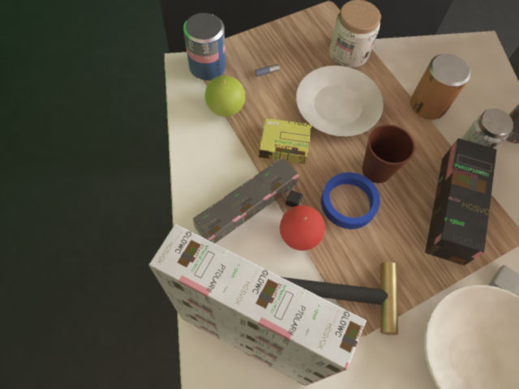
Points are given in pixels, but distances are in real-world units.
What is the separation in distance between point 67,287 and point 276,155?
1.166 m

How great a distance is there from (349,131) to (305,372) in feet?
1.521

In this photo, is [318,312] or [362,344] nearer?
[318,312]

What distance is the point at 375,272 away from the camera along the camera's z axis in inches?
29.54

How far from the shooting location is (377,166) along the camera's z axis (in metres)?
0.763

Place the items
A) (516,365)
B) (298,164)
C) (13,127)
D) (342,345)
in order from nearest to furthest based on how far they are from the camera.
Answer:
1. (342,345)
2. (516,365)
3. (298,164)
4. (13,127)

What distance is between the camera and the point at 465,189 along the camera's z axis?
74.5 cm

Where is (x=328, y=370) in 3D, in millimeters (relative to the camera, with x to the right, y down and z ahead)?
(71, 181, 466)

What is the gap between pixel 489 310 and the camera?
2.327 ft

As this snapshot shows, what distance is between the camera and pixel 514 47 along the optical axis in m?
2.237

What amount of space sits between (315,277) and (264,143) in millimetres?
253

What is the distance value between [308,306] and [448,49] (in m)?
0.774

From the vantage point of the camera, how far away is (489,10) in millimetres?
2341

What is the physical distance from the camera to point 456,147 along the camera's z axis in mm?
780

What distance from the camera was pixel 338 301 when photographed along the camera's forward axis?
2.387ft

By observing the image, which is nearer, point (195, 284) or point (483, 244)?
point (195, 284)

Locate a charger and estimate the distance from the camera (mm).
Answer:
(506, 279), 738 mm

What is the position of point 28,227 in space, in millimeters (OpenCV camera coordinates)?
(-882, 126, 1730)
